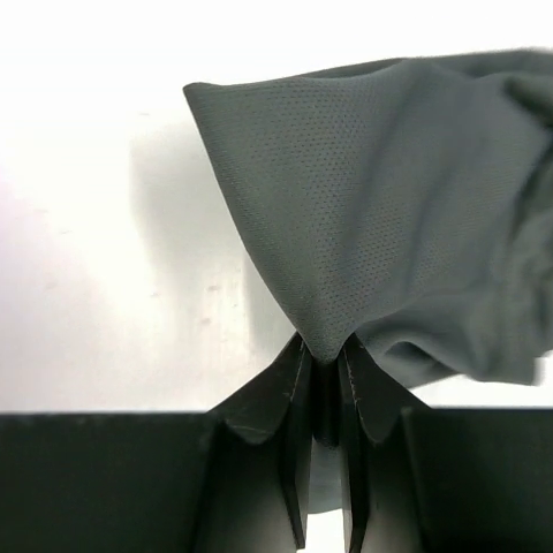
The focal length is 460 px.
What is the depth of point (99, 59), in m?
0.17
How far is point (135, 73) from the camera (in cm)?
17.2
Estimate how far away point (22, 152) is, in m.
0.17
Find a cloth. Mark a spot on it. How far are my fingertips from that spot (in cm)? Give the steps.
Where the fingertips would meet: pixel (324, 338), depth: about 14.9 cm
Cloth: pixel (480, 212), depth: about 20.1 cm
Ahead = object depth - fingertip depth = 20.1 - 14.9 = 5.2 cm
Right of the fingertips: about 6.9 cm
Down from the fingertips: about -4.8 cm
Straight-line distance = sqrt(ahead^2 + right^2 + down^2) = sqrt(5.2^2 + 6.9^2 + (-4.8)^2) = 9.9 cm
